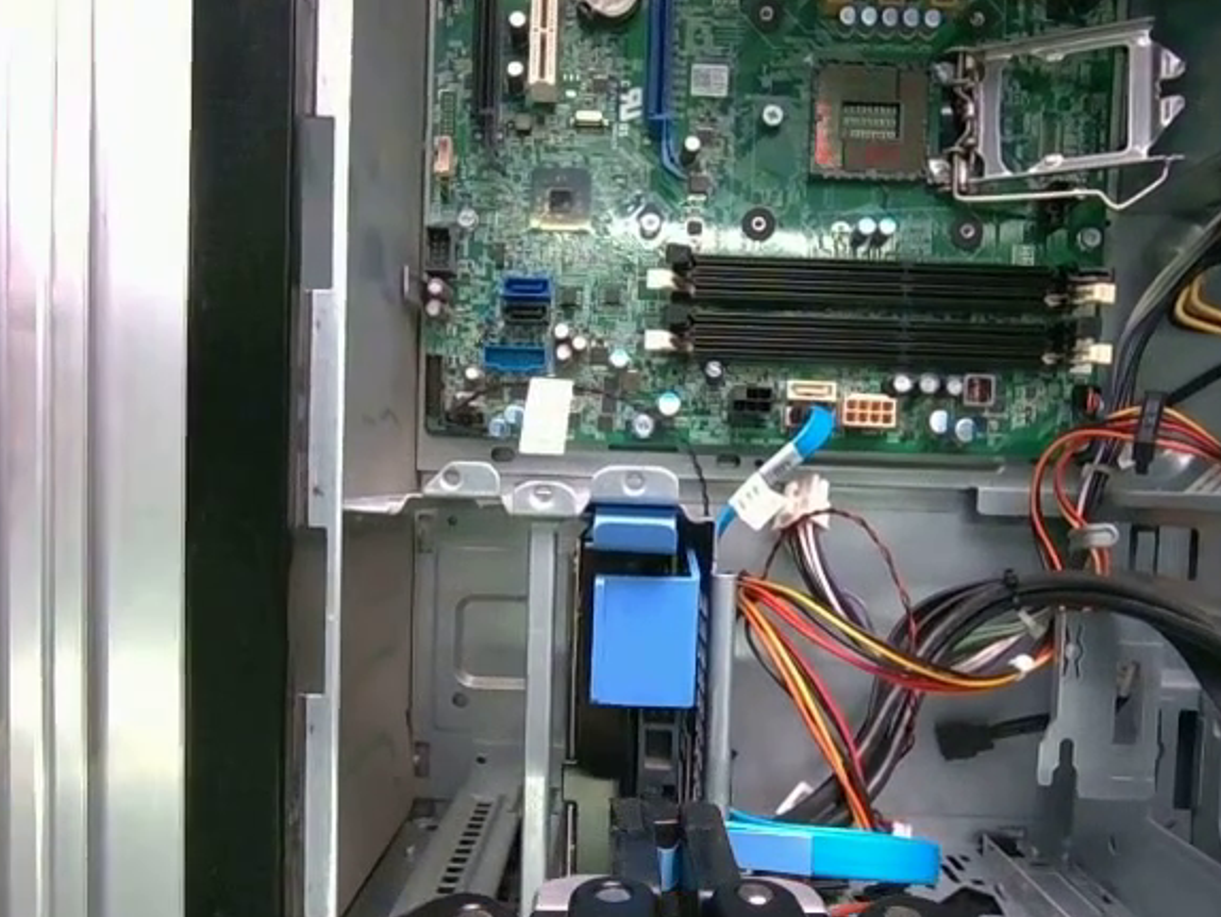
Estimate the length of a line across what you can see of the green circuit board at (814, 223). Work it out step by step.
Physical size ~ 24.7 cm
Edge pixels: (428, 223), (1105, 223)
Size in the image = 1105 - 428 = 677 px
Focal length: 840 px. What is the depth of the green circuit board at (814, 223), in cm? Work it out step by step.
Distance = focal length * physical size / size in the image = 840 * 24.7 / 677 = 30.6 cm
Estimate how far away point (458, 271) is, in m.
0.31
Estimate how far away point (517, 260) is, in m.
0.31
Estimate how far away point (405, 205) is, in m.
0.29
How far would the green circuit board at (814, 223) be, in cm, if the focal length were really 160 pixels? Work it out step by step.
Distance = focal length * physical size / size in the image = 160 * 24.7 / 677 = 5.8 cm
